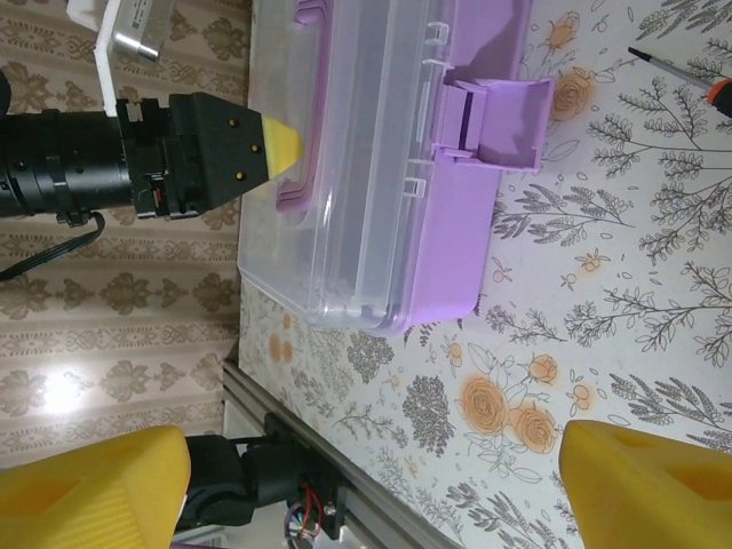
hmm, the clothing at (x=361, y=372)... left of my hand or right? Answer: No clothing in view, so I can't say.
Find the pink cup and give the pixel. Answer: I can't see the pink cup here.
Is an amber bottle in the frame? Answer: no
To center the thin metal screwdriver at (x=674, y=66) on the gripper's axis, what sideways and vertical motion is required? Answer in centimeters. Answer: right 14.6 cm / up 7.2 cm
